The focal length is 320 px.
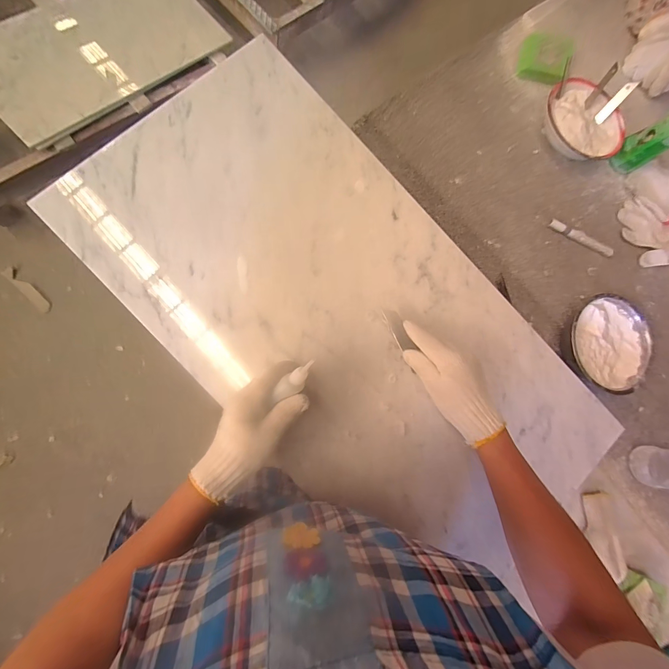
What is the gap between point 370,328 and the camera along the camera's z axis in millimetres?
439

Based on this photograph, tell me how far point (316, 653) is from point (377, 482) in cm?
28.4

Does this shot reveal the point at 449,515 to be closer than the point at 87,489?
Yes

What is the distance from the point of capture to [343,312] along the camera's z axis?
438 millimetres

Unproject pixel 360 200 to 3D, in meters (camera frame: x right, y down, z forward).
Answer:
(0.036, -0.192, 0.451)

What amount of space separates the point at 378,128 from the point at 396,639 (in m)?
0.633

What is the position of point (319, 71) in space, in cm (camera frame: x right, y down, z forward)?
(-7.5, -128.2, 153.5)

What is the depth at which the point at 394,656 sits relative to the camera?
15.3 centimetres

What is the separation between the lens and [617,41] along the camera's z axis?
70.0cm

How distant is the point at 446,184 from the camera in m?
0.553

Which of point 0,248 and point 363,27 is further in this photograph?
point 363,27

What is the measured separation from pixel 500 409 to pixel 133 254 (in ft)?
1.794

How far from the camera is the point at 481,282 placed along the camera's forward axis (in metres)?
0.465

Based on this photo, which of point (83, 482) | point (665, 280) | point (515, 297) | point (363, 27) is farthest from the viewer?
point (363, 27)

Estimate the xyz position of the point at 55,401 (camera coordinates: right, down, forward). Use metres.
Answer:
(-0.897, 0.215, 1.013)

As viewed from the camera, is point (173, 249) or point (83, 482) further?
point (83, 482)

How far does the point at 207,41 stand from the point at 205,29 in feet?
0.173

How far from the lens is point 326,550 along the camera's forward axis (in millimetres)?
206

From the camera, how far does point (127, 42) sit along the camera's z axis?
1.063 metres

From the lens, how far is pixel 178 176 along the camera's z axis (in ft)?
1.367

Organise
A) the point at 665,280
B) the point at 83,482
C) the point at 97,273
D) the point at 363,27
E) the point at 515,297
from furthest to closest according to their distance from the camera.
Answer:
1. the point at 363,27
2. the point at 83,482
3. the point at 665,280
4. the point at 515,297
5. the point at 97,273

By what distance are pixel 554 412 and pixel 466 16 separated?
1.973 metres

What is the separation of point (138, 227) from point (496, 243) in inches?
22.04
